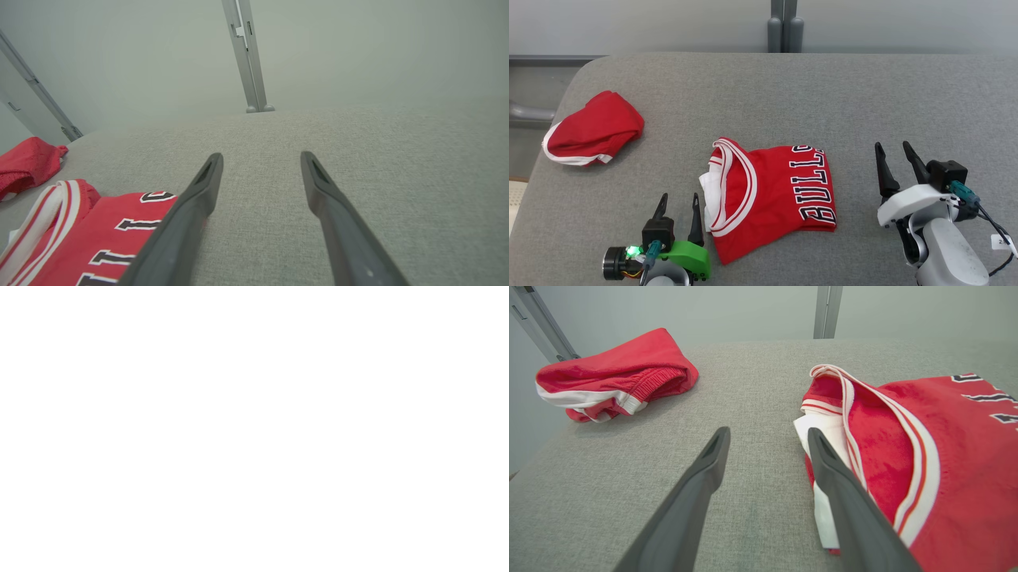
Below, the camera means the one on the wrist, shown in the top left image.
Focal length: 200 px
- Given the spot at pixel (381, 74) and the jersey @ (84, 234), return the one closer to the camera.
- The jersey @ (84, 234).
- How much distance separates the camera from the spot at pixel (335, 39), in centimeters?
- Approximately 53.3 cm.
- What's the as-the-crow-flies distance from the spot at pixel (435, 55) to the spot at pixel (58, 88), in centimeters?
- Approximately 141.9 cm.
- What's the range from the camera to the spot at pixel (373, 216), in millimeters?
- Approximately 170 mm.
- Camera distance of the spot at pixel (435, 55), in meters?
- Approximately 0.499 m.
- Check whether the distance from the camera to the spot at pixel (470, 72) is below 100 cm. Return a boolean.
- True
